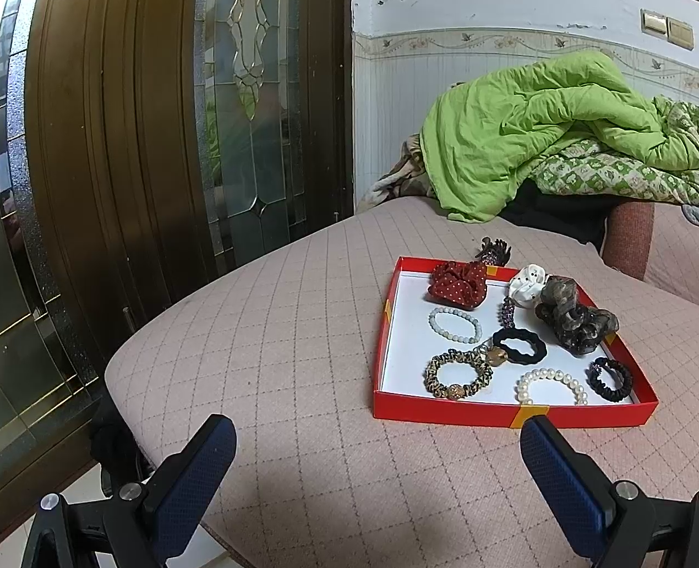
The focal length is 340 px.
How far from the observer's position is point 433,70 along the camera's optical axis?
37.16 inches

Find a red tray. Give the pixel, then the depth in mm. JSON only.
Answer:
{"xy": [492, 414], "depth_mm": 225}

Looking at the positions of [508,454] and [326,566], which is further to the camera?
[508,454]

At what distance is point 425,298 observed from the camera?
1.343ft

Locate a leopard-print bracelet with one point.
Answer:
(458, 374)

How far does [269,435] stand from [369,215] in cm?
57.7

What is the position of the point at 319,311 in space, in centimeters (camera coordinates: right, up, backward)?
(-3.6, -3.2, -39.9)

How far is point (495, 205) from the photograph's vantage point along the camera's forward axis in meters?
0.672

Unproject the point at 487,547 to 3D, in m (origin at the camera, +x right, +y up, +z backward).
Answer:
(0.082, -0.160, -0.147)

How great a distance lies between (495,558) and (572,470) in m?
0.141

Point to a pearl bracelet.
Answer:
(551, 385)

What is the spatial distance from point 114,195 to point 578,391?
2.811 ft

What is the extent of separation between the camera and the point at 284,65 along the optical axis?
847 millimetres

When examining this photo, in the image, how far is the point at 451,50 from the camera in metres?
0.877

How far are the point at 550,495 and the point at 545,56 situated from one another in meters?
1.099

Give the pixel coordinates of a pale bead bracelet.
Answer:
(454, 325)

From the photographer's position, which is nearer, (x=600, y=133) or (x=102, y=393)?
(x=600, y=133)

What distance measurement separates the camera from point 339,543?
0.543 feet

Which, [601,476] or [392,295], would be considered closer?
[601,476]

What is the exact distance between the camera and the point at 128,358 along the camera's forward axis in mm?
353

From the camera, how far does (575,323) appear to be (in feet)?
0.947

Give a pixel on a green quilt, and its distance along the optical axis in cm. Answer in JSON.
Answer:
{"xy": [558, 128], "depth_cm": 62.0}

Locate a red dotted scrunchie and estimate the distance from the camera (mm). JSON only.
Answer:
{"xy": [457, 280], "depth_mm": 384}
